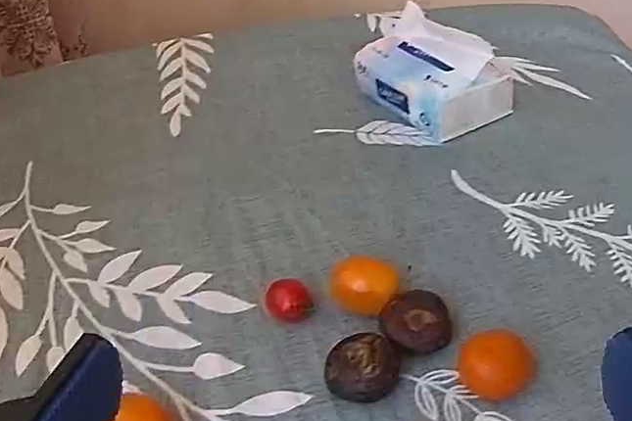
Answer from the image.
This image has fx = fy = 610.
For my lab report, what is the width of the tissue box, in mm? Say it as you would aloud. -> Sixty-six millimetres
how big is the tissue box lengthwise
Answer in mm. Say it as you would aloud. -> One hundred forty-nine millimetres
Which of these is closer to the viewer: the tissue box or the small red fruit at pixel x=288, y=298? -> The small red fruit
